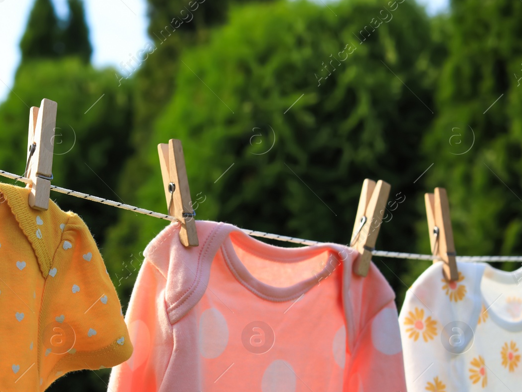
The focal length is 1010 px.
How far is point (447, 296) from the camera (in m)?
0.834
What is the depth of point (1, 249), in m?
0.655
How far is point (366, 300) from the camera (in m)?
0.801
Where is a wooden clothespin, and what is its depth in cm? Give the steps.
Location: (41, 153)
Opposite edges: (38, 208), (44, 99)
Apparent span = sqrt((44 - 38)**2 + (208 - 99)**2) = 109 px
Physical span ~ 7.2 cm
Distance from the camera = focal length * physical span / apparent span = 1010 * 7.2 / 109 = 66.7 cm
